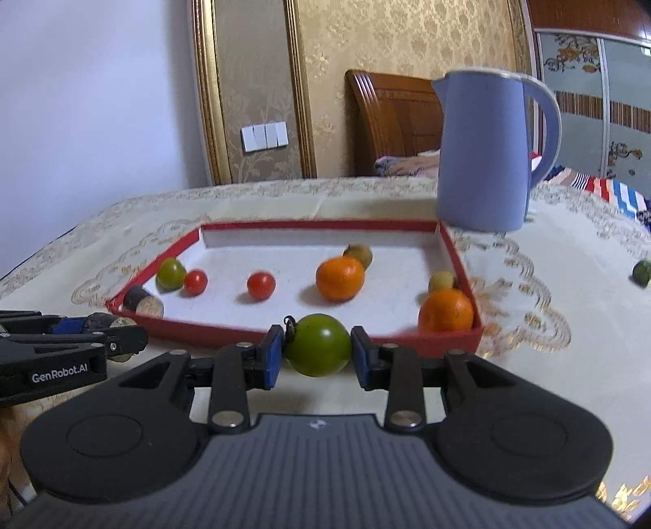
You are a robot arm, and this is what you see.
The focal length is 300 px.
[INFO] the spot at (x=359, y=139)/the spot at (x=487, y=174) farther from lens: spot at (x=359, y=139)
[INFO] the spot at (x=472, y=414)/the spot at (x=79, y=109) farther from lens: spot at (x=79, y=109)
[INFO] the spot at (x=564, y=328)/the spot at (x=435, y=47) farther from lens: spot at (x=435, y=47)
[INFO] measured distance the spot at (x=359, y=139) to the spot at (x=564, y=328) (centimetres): 122
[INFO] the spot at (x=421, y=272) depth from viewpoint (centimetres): 31
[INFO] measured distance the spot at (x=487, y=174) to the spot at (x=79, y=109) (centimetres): 118
